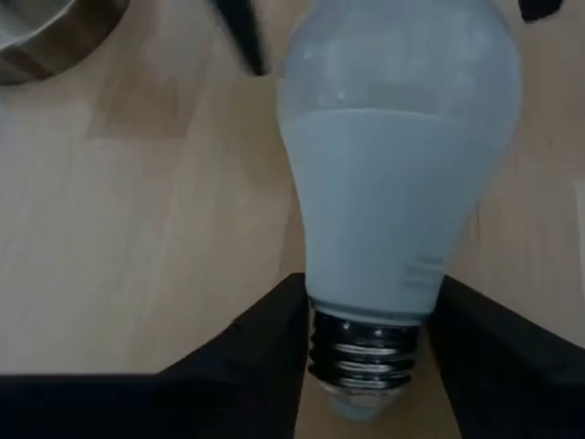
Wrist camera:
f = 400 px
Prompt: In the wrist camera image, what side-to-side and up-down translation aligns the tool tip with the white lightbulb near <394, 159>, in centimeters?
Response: right: 0.3 cm / up: 4.0 cm

